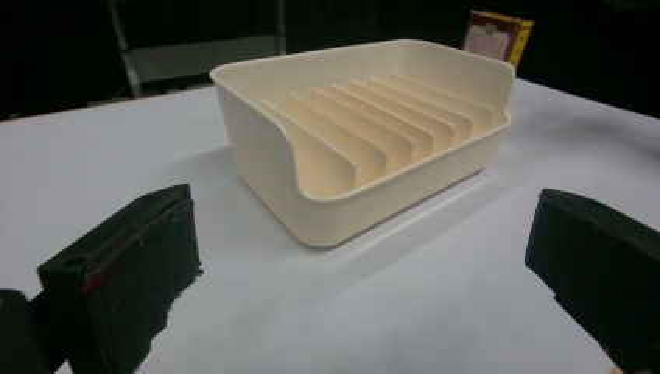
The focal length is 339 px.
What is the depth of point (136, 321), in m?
0.064
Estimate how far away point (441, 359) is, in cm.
17.4
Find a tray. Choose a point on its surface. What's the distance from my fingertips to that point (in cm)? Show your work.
Where the fingertips would meet: at (358, 209), depth ≈ 11.4 cm
Tray: at (257, 141), depth ≈ 21.9 cm
Ahead = object depth - fingertip depth = 21.9 - 11.4 = 10.5 cm
Right of the fingertips ≈ -5.7 cm
Down from the fingertips ≈ -3.7 cm
Straight-line distance = √(ahead² + right² + down²) = √(10.5² + (-5.7)² + (-3.7)²) = 12.5 cm
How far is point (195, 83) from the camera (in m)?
1.810
